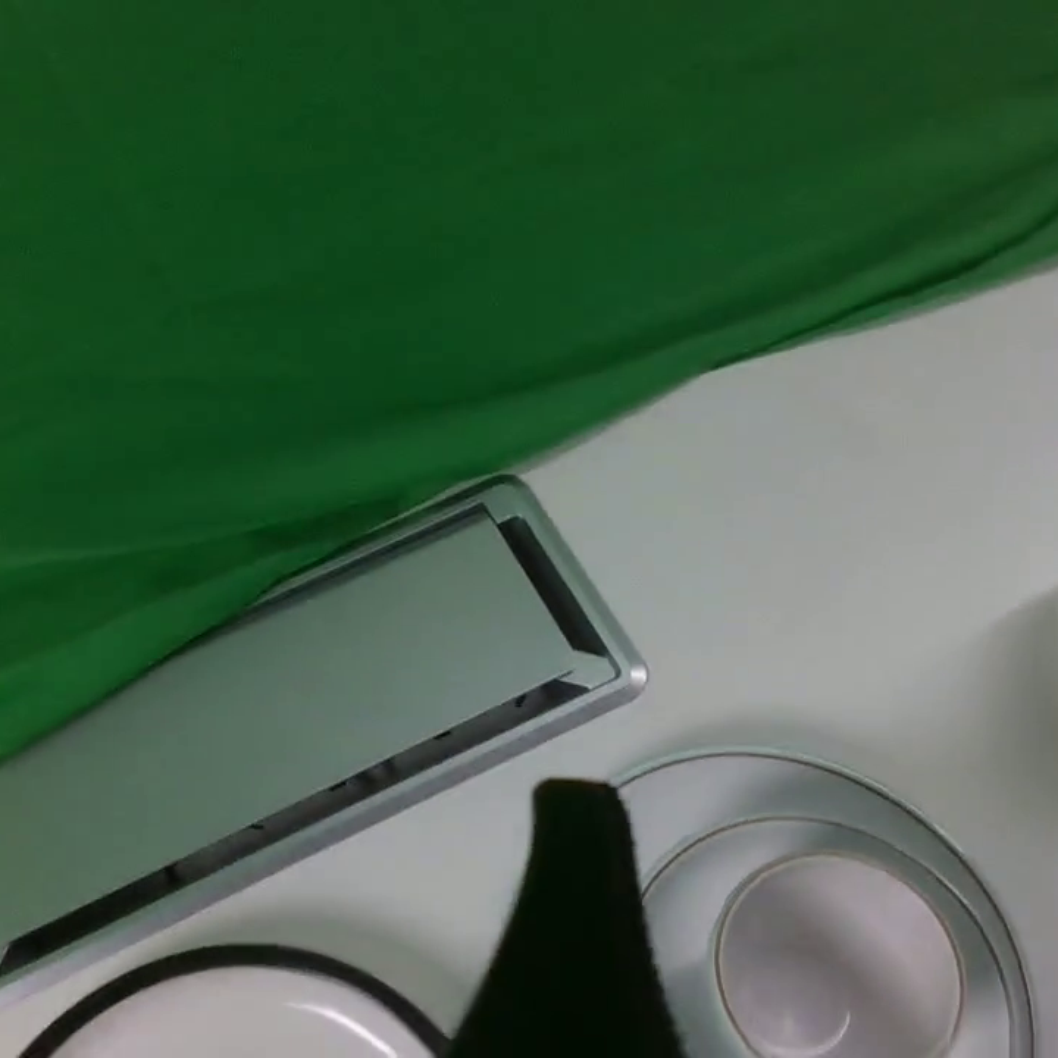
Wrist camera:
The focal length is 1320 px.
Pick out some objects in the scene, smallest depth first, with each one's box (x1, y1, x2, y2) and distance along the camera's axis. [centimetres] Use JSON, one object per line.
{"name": "white cup", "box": [716, 852, 964, 1058], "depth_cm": 40.1}
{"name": "white plate", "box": [645, 818, 1012, 1058], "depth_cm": 44.4}
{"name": "white saucer", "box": [616, 749, 1034, 1058], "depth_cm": 48.9}

